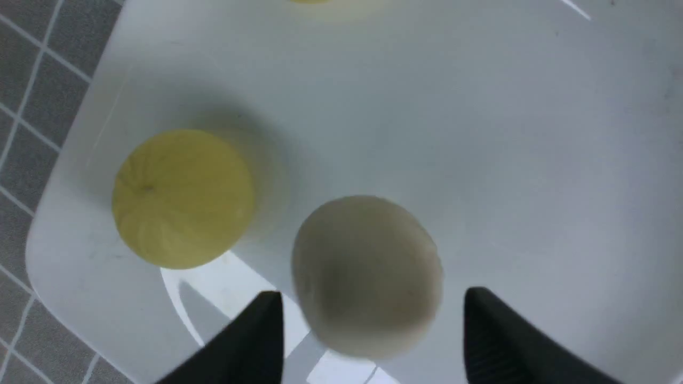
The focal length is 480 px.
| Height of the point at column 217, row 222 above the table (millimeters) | 31 |
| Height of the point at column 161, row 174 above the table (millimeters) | 35 |
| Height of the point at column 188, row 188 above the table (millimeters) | 36 |
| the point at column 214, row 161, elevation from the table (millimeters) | 27 |
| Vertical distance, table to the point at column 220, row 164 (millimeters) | 26 |
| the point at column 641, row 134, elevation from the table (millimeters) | 0 |
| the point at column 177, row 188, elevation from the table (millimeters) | 36 |
